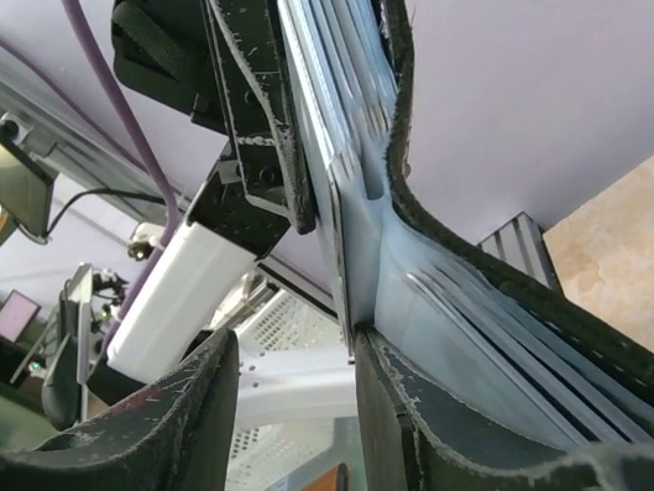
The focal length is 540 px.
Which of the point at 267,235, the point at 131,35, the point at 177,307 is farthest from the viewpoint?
the point at 177,307

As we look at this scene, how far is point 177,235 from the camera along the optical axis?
356 millimetres

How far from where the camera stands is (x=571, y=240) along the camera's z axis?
0.610 metres

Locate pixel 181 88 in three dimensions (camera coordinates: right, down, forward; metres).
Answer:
(-0.080, -0.086, 0.293)

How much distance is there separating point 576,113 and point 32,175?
1.976 feet

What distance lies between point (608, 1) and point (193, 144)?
489 mm

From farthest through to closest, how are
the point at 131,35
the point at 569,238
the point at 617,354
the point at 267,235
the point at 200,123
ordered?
the point at 569,238, the point at 267,235, the point at 200,123, the point at 131,35, the point at 617,354

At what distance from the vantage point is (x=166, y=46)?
0.272m

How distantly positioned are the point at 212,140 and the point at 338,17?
0.602 metres

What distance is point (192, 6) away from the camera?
0.268 m

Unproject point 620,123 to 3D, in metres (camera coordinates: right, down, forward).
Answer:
(0.337, -0.141, 0.625)

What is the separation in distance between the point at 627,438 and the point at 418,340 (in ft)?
0.142

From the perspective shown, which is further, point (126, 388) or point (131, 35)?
point (126, 388)

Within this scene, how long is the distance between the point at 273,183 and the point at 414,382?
0.410 feet

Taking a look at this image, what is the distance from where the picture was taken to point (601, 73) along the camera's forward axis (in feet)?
1.948

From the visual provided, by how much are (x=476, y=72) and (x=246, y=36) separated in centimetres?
48.8

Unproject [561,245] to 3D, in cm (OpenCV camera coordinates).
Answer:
(26.8, 0.0, 61.7)

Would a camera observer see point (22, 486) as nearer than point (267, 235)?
Yes

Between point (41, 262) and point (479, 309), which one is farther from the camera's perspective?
point (41, 262)

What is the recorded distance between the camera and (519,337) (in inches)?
3.78

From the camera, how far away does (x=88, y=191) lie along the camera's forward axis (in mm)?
714

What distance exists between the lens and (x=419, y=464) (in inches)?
2.67

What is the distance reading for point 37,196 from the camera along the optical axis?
0.594 m
